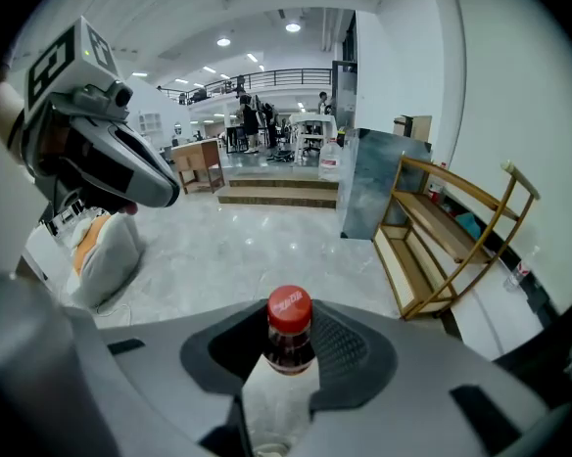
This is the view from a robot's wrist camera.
Question: Which sits closer to the camera, the point at x=378, y=241 or the soda bottle located at x=289, y=339, in this frame?
Answer: the soda bottle located at x=289, y=339

Question: Depth estimate for the point at x=281, y=263, please. A rough figure will do.
Answer: 980 mm

Question: How far off is the point at x=318, y=287 from whoever took this picture? A rough figure will do.
Answer: 817 mm

Question: Which has the larger distance to the camera, the point at x=344, y=190 or the point at x=378, y=303?
Answer: the point at x=344, y=190

Question: Estimate how far from the lens the point at x=321, y=263 is. A rough figure will do.
Answer: 968 mm

